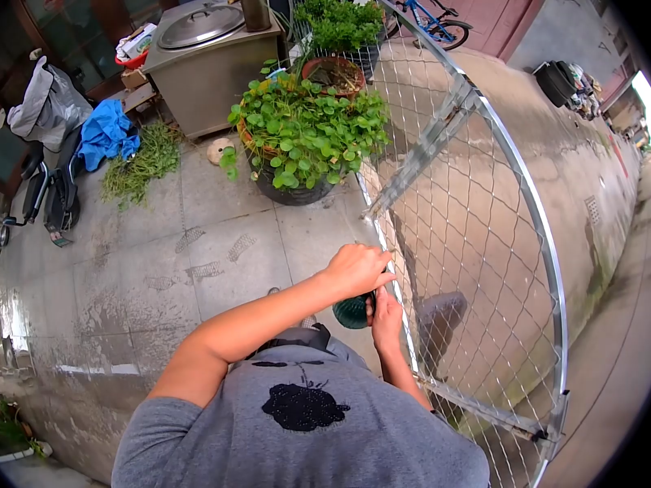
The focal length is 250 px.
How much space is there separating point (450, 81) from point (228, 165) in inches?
31.73

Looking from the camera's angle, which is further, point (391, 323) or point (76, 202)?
point (76, 202)

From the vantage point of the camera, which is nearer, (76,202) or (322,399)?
(322,399)

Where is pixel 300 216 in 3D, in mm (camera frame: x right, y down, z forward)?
(-153, -170, 1544)

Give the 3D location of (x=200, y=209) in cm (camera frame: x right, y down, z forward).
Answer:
(-79.3, -21.6, 144.3)

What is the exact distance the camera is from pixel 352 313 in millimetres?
555

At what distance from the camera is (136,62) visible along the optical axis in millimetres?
1117

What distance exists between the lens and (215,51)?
0.846 metres

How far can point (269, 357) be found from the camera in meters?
0.376

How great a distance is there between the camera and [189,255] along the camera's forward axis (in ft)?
4.616

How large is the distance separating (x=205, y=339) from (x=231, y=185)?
4.559 ft

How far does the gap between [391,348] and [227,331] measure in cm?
28.7

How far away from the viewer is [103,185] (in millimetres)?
1417

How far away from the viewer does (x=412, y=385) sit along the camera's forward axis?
402 mm

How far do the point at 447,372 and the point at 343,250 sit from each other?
0.925 m

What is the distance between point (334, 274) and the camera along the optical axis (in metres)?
0.380

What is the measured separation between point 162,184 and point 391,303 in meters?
1.705

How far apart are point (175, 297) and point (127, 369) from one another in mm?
695

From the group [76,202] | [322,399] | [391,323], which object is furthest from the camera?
[76,202]

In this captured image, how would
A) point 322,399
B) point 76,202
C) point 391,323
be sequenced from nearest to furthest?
1. point 322,399
2. point 391,323
3. point 76,202

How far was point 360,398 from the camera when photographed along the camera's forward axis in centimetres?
25.7

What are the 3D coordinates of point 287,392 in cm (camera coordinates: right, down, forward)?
(-4.1, 17.4, 25.3)
